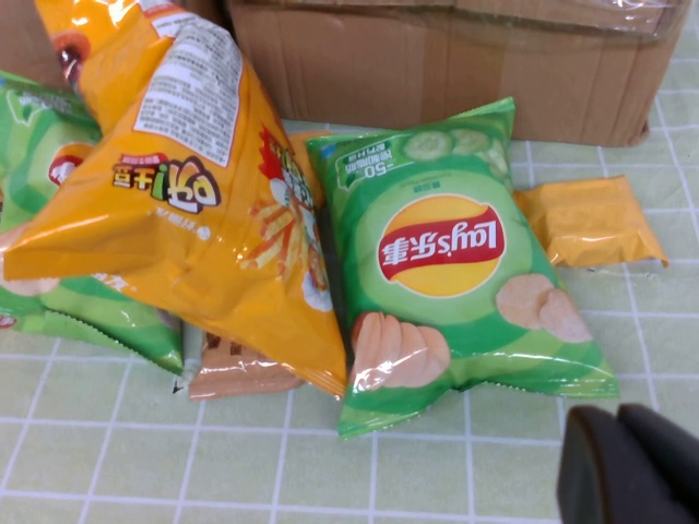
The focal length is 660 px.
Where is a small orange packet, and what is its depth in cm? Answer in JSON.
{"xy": [590, 218], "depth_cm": 39.1}
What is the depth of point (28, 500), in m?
0.341
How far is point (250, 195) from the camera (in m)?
0.303
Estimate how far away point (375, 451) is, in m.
0.343
